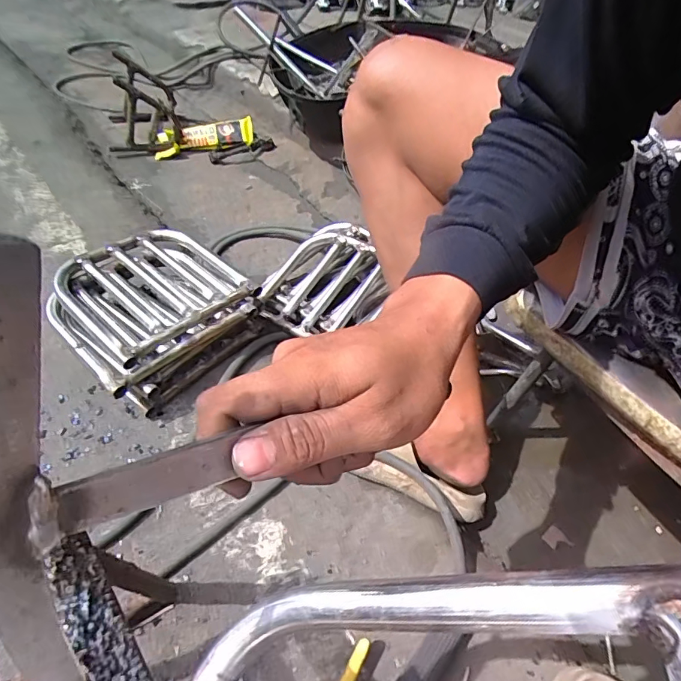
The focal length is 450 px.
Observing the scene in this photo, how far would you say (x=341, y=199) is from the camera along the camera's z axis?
3.876 ft

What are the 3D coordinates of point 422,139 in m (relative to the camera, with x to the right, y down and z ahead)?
(0.083, -0.204, 0.457)

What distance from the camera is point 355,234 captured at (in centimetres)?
92.9

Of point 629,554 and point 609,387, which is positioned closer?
point 609,387

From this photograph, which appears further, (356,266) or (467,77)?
(356,266)

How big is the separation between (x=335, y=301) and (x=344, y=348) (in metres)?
0.665

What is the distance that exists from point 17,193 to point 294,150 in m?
0.711

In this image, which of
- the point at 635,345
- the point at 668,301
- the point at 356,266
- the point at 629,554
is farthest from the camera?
the point at 356,266

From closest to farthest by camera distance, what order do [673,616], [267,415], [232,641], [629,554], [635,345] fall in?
[673,616] < [267,415] < [232,641] < [635,345] < [629,554]

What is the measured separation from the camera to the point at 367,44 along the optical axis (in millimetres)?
1239

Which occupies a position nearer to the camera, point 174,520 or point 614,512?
point 174,520

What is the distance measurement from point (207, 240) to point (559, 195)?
36.46 inches

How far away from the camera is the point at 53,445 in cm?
61.7

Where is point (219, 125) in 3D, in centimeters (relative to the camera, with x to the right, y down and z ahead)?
(-37.4, -66.5, 139.8)

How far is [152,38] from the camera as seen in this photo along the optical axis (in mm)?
1843

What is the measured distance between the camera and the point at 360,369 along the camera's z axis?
206mm

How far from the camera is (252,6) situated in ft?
5.531

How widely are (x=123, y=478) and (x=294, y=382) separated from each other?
0.253 feet

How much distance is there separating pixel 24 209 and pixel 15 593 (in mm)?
1118

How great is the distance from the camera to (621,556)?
0.643 m

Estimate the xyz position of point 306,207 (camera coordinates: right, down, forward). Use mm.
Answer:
(-90, -353, 1194)

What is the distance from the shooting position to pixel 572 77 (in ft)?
0.901

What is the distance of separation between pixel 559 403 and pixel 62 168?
1.273 m
